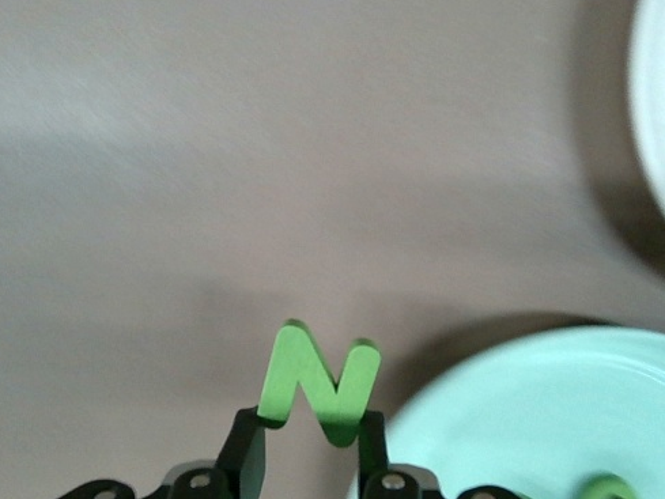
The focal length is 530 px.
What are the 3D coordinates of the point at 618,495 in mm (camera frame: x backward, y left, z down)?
(-222, -124, 106)

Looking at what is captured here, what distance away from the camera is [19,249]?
0.728 ft

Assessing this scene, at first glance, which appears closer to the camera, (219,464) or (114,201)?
(219,464)

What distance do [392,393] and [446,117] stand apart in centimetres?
11.7

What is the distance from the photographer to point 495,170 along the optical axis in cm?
21.0

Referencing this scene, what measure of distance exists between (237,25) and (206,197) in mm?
68

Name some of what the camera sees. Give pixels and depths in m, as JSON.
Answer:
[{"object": "green plate", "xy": [664, 386], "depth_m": 0.209}]

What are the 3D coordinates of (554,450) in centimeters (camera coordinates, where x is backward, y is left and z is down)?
(-22.0, -9.5, 8.6)

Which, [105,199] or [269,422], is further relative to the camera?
[105,199]

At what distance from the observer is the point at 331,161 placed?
0.21 metres

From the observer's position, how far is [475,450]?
0.22 metres

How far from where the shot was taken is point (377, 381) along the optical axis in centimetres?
22.5

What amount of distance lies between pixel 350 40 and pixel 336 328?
0.380 ft

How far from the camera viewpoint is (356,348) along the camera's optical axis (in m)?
0.14

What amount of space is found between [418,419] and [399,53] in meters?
0.14

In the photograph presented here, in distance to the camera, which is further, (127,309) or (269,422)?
(127,309)

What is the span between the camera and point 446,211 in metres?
0.21

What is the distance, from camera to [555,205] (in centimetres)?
21.1
